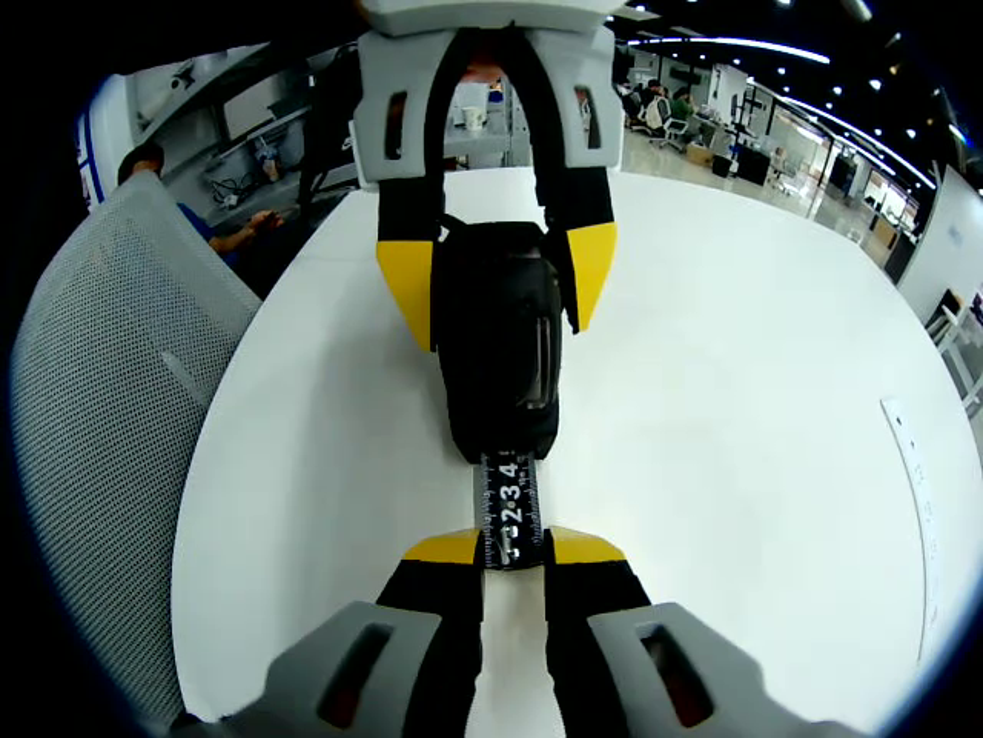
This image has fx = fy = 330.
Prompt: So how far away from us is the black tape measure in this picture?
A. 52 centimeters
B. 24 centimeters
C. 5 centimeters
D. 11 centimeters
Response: D.

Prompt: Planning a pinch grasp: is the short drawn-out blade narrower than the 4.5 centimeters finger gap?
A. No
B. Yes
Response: B.

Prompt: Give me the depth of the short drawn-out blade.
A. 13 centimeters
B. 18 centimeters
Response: A.

